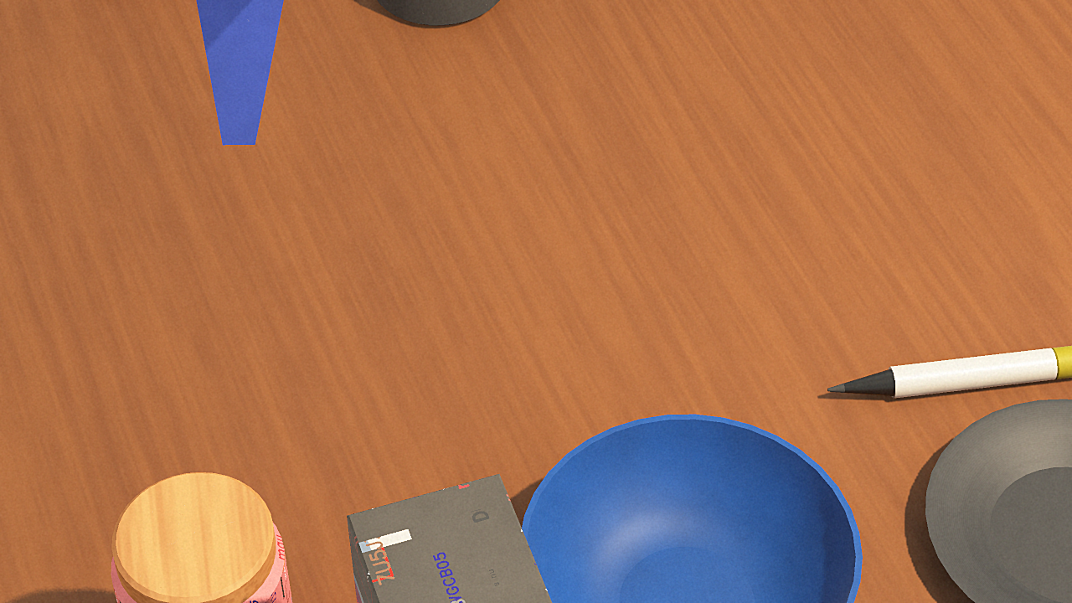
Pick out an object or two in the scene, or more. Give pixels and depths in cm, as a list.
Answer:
- marker (965, 373): 116.7 cm

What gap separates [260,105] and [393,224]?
0.36 m

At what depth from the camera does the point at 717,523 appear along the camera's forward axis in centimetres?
111.7

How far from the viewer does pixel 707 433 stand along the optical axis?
111.2 cm

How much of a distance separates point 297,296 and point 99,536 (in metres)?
0.17

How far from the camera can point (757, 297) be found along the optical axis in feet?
4.00

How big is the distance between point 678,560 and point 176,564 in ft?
0.82

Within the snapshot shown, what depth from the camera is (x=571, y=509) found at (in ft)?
3.61

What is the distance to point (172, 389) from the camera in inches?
46.63

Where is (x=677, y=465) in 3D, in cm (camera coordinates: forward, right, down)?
(111.8, 6.6, 7.7)

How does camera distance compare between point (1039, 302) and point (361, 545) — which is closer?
point (361, 545)

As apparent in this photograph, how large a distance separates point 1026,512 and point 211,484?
38.7 cm

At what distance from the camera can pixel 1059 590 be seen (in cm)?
109.5

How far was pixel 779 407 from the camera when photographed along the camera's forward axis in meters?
1.17

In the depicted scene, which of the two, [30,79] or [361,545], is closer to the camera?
[361,545]

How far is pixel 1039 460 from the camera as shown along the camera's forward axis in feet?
3.75

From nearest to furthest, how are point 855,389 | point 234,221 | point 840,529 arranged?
point 840,529 → point 855,389 → point 234,221

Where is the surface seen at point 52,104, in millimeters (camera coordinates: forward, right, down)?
(1319, -267, -109)
